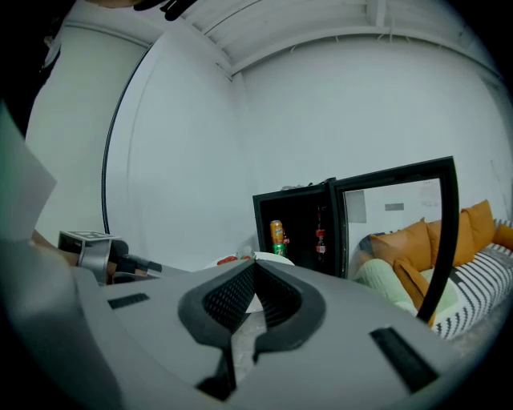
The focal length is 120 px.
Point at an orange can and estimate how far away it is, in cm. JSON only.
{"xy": [276, 228], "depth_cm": 55.5}
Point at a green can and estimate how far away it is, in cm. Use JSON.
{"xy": [278, 248], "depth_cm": 55.0}
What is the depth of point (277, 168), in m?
0.899
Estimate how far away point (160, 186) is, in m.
0.477
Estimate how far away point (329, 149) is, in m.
0.707
